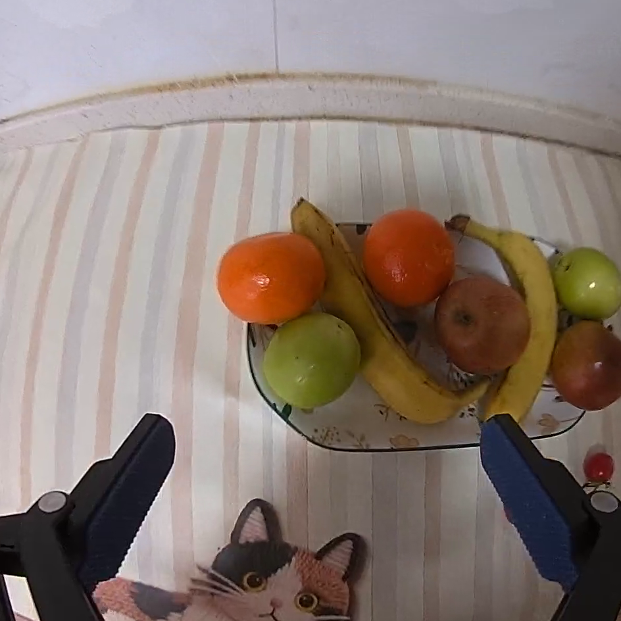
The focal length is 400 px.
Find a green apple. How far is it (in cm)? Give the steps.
Position in the image: (313, 353)
Edges: (289, 403), (335, 316)
Apparent size = √((335 - 289)² + (403 - 316)²) = 98 px
Physical size ≈ 5.7 cm
Depth = focal length · physical size / apparent size = 400 · 5.7 / 98 = 23.3 cm
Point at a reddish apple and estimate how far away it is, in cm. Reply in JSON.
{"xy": [481, 317], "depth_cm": 22.4}
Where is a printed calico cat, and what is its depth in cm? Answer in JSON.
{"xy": [269, 596], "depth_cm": 22.7}
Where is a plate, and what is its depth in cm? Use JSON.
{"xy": [356, 421], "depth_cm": 25.9}
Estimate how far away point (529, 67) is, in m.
0.293
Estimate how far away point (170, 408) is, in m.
0.268
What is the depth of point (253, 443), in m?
0.264
